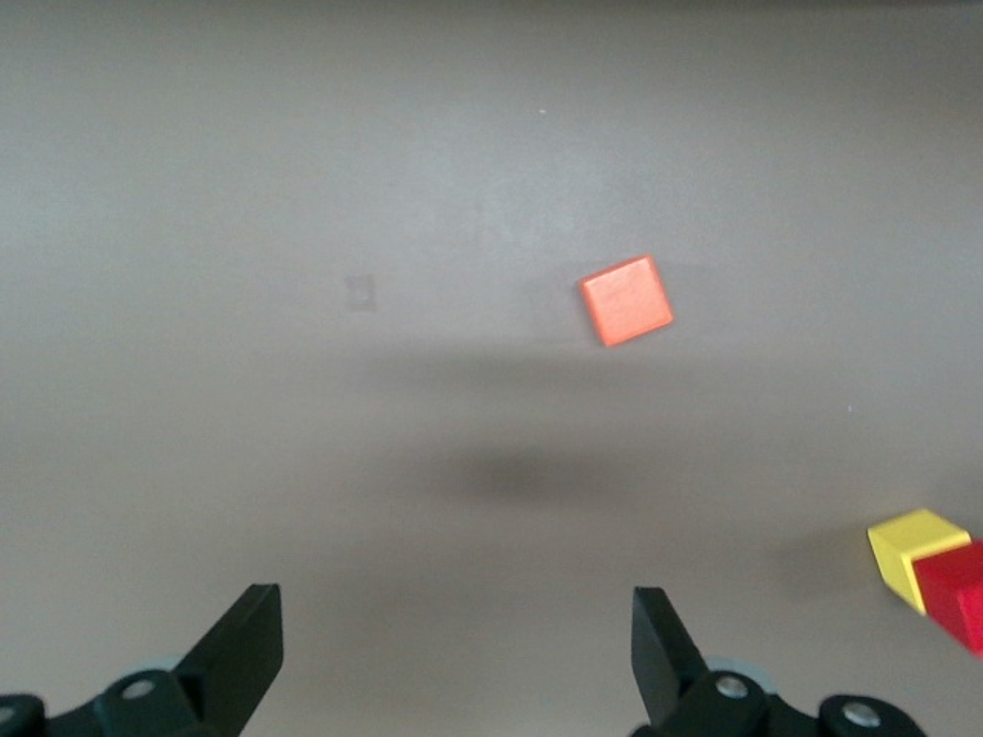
**Question:** If the gripper moves 70 centimeters in the direction it points, is it still short of the small matte bright-yellow cube, or not? Format: JSON
**Answer:** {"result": false}

**Question:** How far must you still advance to be level with the red block at x=949, y=576? Report lengths in centimeters. Format: JSON
**Answer:** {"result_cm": 23.3}

**Question:** Sideways move to line up with the small matte bright-yellow cube, please. Report lengths in centimeters. Format: JSON Use signs: + is right.
**Answer:** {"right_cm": 33.1}

**Question:** L/R offset to the red block at x=949, y=576 from the tips? Report lengths in centimeters. Format: JSON Use signs: + is right.
**Answer:** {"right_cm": 32.1}

